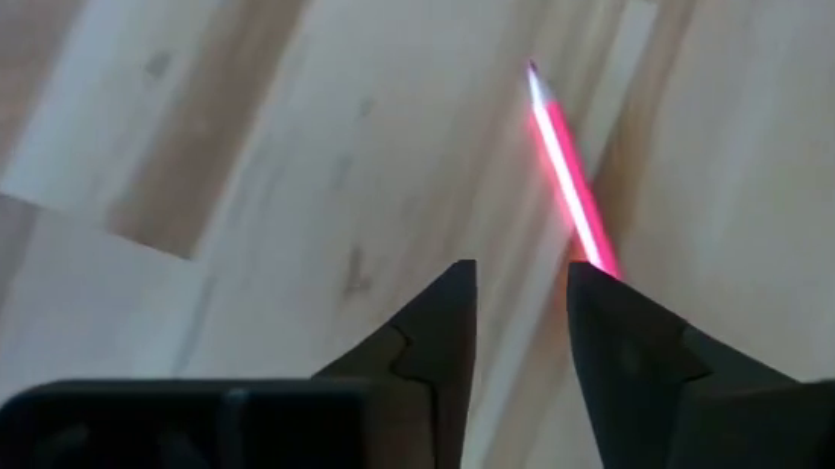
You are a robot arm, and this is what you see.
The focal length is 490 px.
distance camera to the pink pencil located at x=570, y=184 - 136 mm
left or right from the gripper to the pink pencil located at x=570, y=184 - right
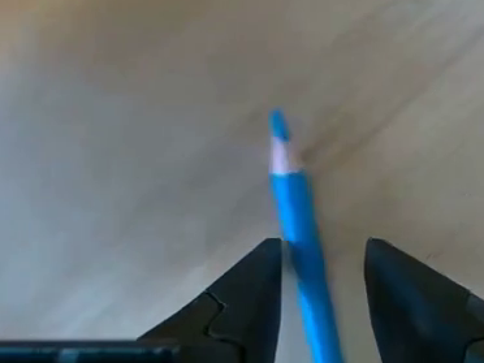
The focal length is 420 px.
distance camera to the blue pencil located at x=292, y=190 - 103 mm
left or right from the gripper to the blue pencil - left
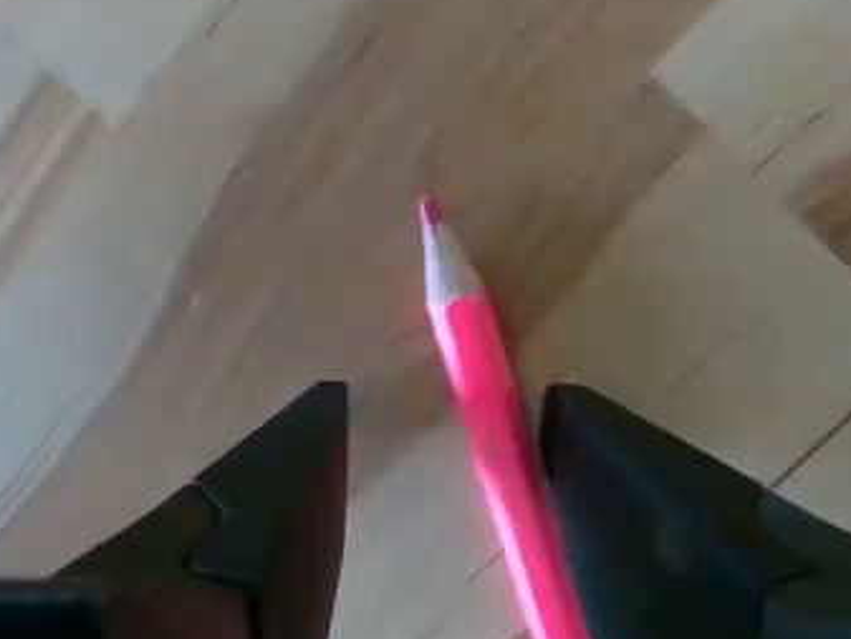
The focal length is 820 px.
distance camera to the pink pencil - 103 mm
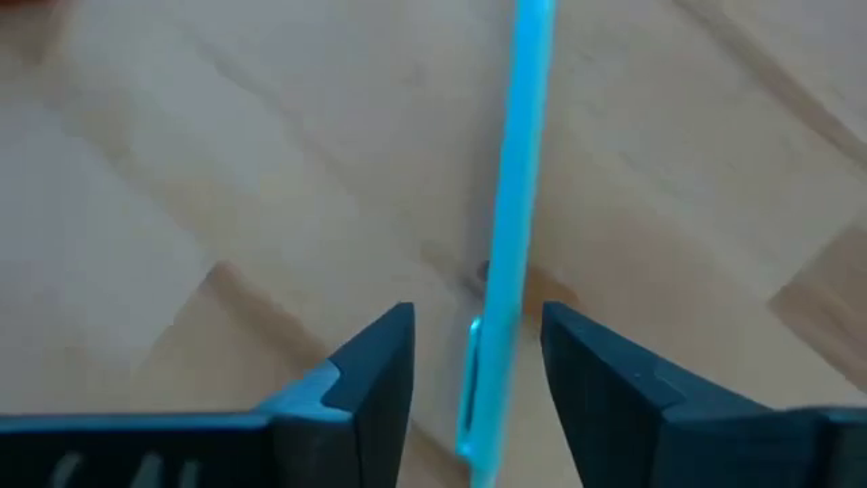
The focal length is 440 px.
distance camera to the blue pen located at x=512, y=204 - 108 mm
